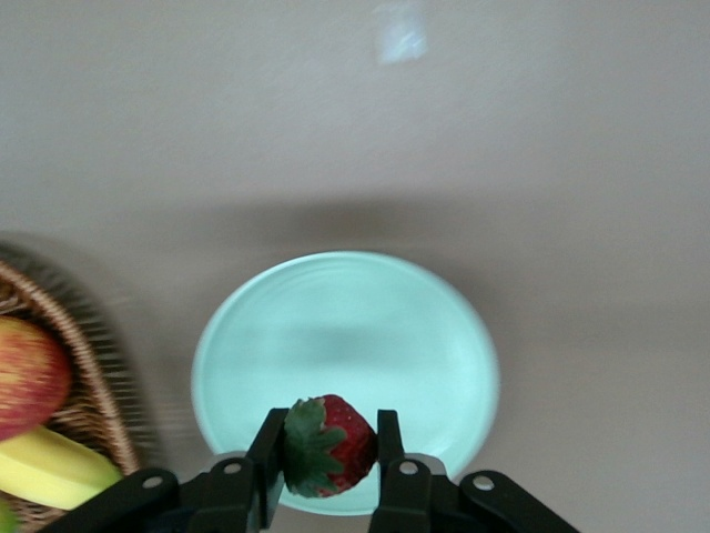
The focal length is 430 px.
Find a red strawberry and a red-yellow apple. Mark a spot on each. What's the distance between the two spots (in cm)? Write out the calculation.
Red strawberry: at (330, 445), depth ~ 13.0 cm
Red-yellow apple: at (28, 379), depth ~ 24.5 cm
Difference in the image plane ~ 18.2 cm
Depth difference = 24.5 - 13.0 = 11.5 cm
Distance = sqrt(difference in the image plane**2 + depth difference**2) = sqrt(18.2**2 + 11.5**2) = 21.5 cm
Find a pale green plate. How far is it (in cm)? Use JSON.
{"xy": [355, 322], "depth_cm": 29.2}
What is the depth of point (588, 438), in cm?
32.4
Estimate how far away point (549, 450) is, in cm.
32.7
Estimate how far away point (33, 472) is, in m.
0.274
